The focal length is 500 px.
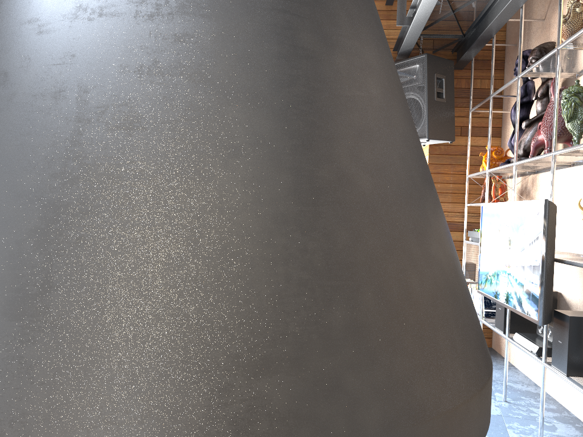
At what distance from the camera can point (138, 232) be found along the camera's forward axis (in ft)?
1.80

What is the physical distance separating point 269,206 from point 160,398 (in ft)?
0.78

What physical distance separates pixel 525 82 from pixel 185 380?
3.83 metres

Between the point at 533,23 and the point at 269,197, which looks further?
the point at 533,23

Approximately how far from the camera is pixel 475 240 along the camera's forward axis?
417 centimetres

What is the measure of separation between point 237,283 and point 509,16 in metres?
3.55

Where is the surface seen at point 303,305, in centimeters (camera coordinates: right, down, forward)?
(1, 10, 57)

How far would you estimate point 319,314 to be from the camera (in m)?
0.57

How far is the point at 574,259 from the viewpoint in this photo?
2.72m

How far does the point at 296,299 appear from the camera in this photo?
0.57m

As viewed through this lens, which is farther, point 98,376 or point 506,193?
point 506,193

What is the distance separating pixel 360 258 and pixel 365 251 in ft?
0.05

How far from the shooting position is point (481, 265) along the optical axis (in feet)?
11.6

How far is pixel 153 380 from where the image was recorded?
0.50 metres

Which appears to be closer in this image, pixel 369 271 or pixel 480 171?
pixel 369 271

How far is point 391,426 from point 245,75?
0.46 m

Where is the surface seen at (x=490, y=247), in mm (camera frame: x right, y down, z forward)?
(1323, 202, 3358)

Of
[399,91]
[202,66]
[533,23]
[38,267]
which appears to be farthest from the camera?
[533,23]

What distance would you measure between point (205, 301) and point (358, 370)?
0.63 ft

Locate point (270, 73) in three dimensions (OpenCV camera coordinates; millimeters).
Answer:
(-28, -187, 655)

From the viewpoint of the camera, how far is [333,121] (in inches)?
26.8

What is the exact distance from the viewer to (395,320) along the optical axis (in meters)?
0.63

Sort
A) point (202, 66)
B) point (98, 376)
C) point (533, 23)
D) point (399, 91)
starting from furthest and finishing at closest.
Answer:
1. point (533, 23)
2. point (399, 91)
3. point (202, 66)
4. point (98, 376)
